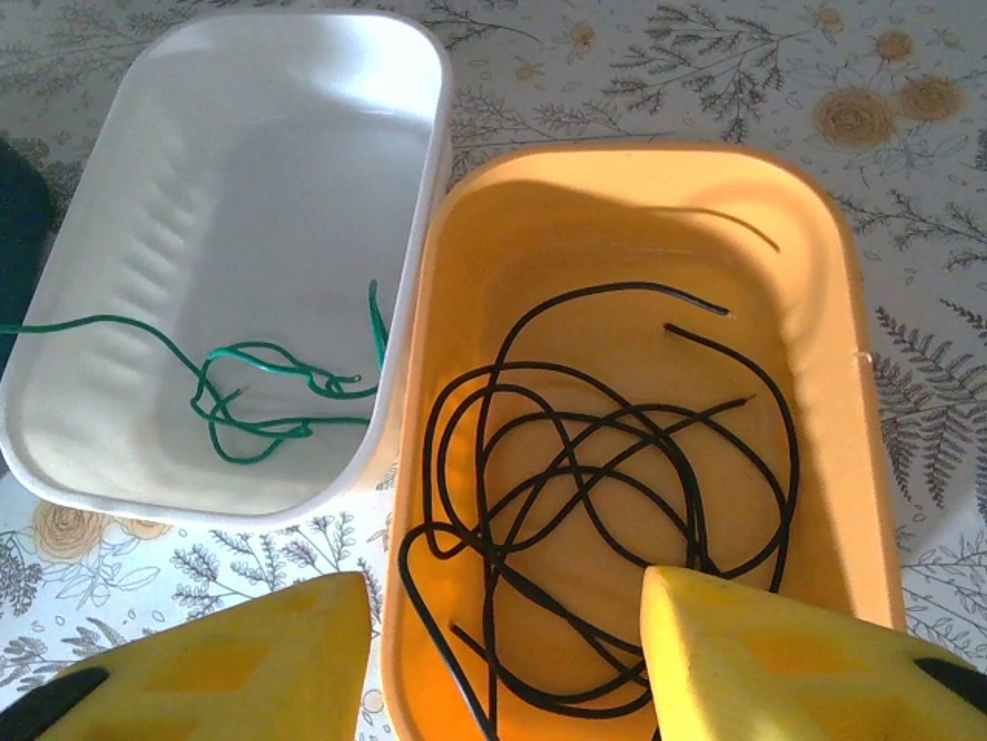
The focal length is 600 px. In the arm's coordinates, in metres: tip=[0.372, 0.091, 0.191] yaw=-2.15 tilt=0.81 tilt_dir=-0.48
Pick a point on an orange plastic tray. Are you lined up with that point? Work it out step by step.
Orange plastic tray: pixel (725, 224)
Spot straight below the gripper: (545, 600)
Offset right in the picture ≈ 0.090 m
Offset up in the picture ≈ 0.158 m
Picture right, in the arm's axes = (cos(yaw), sin(yaw)) = (cos(-2.15), sin(-2.15)) = (-0.547, -0.837)
Picture up, in the arm's axes = (-sin(yaw), cos(yaw)) = (0.837, -0.547)
Move = offset right × picture right + offset up × picture up = 0.090 × (-0.547, -0.837) + 0.158 × (0.837, -0.547) = (0.083, -0.162) m
New position = tip + move = (0.372, 0.091) + (0.083, -0.162) = (0.455, -0.071) m
Distance to move = √(0.083² + (-0.162)²) = 0.182 m
Lined up (within 0.02 m)? 0.182 ≥ 0.02, so no
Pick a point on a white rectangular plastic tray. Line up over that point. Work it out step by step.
White rectangular plastic tray: pixel (262, 178)
Spot straight below the gripper: (545, 600)
Offset right in the picture ≈ -0.148 m
Offset up in the picture ≈ 0.225 m
Picture right, in the arm's axes = (cos(yaw), sin(yaw)) = (cos(-2.15), sin(-2.15)) = (-0.547, -0.837)
Picture up, in the arm's axes = (-sin(yaw), cos(yaw)) = (0.837, -0.547)
Move = offset right × picture right + offset up × picture up = -0.148 × (-0.547, -0.837) + 0.225 × (0.837, -0.547) = (0.269, 0.001) m
New position = tip + move = (0.372, 0.091) + (0.269, 0.001) = (0.641, 0.092) m
Distance to move = √(0.269² + 0.001²) = 0.269 m
Already lined up (within 0.02 m)? 0.269 ≥ 0.02, so no
